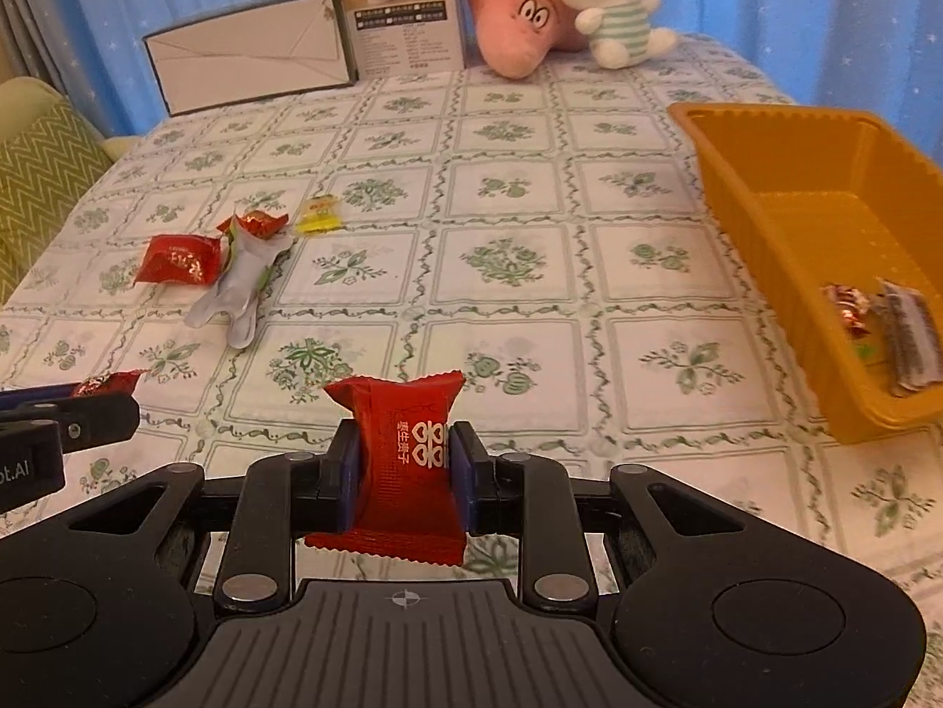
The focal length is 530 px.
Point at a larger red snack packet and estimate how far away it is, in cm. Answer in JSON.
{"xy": [407, 509], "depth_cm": 12.7}
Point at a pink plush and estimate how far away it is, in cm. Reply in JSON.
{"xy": [522, 18], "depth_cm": 53.2}
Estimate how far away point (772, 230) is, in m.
0.213
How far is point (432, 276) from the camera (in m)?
0.328
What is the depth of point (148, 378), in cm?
30.2
